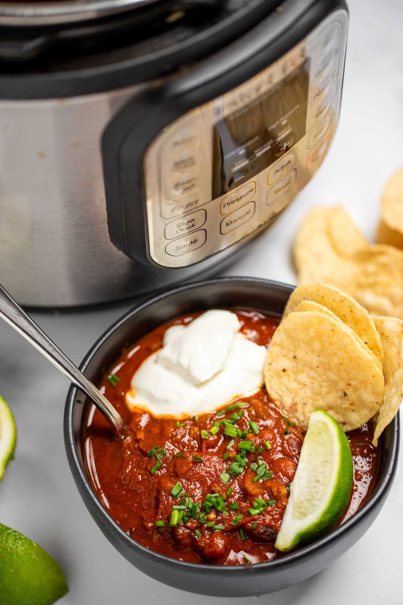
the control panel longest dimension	0.15 m
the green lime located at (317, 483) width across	0.03 m
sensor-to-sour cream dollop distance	0.53 m
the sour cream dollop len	0.08 m
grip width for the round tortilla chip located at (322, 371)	0.07 m
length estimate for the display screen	0.08 m
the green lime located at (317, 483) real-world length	0.06 m
